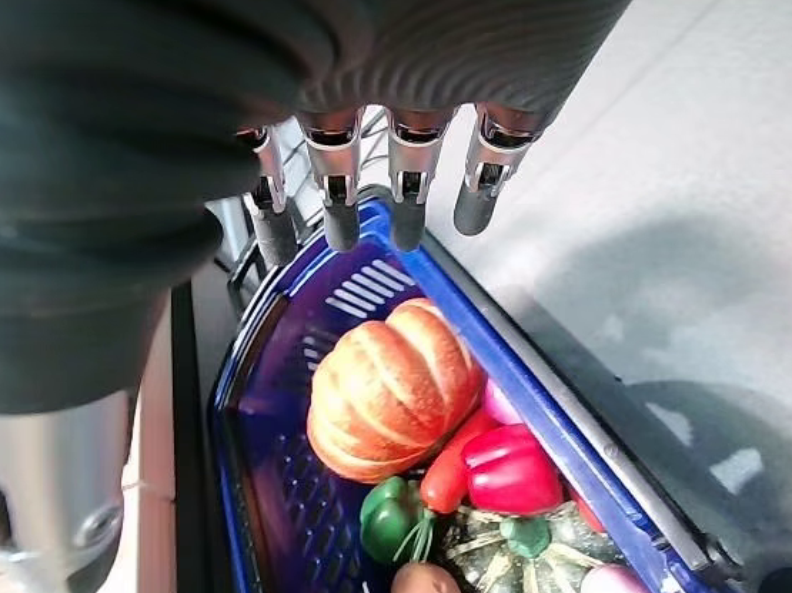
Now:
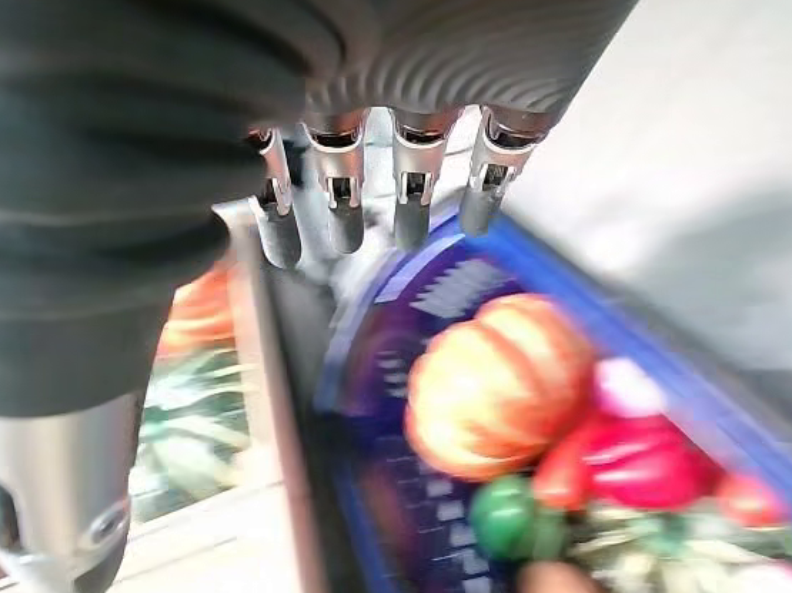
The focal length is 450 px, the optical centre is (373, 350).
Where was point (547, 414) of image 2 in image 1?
[439, 418]
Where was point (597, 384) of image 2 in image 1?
[487, 390]
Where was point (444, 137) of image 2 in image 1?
on the gripper
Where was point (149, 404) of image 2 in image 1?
hidden
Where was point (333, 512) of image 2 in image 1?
[212, 511]
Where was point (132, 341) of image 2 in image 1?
on the gripper
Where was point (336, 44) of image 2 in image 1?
on the gripper
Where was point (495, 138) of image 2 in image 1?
on the gripper
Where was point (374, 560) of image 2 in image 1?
[250, 563]
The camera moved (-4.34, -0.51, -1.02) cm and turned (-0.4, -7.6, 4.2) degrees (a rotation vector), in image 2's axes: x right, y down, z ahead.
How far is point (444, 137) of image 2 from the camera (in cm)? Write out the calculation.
Same point in image 1: it moves with the camera, so can't triangulate
Depth by eye ≈ 13.1 cm
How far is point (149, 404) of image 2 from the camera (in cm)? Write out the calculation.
Same point in image 1: hidden, so can't triangulate
Depth by eye ≈ 51.3 cm
